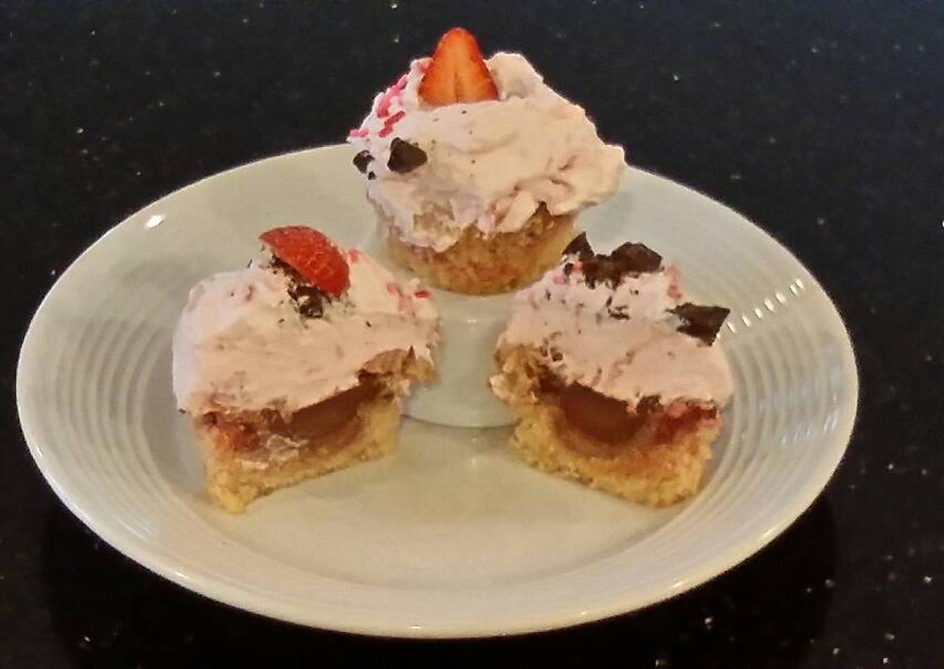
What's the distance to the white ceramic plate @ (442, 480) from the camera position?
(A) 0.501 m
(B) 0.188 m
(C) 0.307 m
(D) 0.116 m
(A)
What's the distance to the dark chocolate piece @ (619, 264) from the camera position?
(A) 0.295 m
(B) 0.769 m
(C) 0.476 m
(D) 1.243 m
(C)
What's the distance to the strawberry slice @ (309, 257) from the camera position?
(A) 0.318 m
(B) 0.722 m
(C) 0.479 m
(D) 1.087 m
(C)
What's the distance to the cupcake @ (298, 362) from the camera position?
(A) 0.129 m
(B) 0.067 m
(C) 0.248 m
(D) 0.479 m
(D)
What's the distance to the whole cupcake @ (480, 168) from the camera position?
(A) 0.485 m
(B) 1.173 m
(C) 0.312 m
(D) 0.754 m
(A)
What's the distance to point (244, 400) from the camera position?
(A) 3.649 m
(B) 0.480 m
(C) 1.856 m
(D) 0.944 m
(B)
